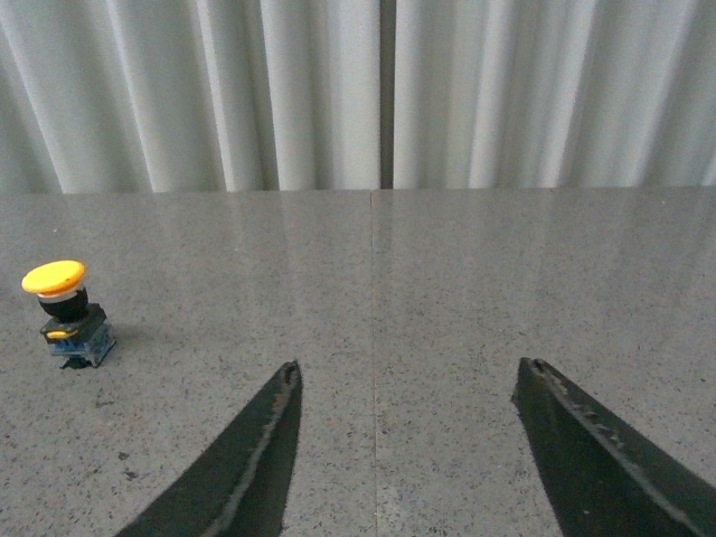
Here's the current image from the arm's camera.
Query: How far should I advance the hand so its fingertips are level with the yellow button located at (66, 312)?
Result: 17.9 centimeters
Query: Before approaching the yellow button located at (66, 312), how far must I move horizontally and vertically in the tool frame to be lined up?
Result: left: 21.4 centimeters; down: 11.0 centimeters
